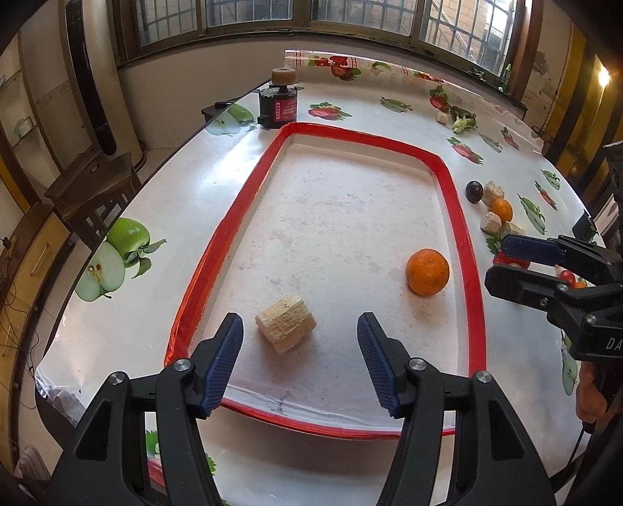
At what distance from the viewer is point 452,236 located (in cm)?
20.8

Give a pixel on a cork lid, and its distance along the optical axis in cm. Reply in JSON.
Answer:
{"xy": [284, 77], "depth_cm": 26.5}

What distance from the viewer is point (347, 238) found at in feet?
0.676

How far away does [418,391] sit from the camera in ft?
0.201

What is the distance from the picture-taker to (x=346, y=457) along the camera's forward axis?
11.0cm

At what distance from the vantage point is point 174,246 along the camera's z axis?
195 millimetres

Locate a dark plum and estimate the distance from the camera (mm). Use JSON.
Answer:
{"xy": [474, 190], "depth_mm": 241}

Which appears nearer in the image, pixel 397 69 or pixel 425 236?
pixel 425 236

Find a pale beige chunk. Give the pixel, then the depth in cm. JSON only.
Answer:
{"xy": [285, 328], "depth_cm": 13.5}

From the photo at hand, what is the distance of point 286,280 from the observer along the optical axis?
0.595ft

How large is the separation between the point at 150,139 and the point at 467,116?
7.076 ft

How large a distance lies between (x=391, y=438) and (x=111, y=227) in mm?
278

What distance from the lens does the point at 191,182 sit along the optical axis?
9.38 inches

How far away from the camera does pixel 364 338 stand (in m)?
0.106

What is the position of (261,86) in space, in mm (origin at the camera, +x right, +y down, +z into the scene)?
(-79, -348, 403)

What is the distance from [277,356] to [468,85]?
1.544 metres

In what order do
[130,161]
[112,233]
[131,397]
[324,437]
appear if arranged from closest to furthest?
[131,397], [324,437], [112,233], [130,161]

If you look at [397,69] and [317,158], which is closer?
[317,158]

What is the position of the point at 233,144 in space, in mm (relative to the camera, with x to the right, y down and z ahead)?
(-88, -149, 289)

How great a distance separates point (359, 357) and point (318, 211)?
0.134 m
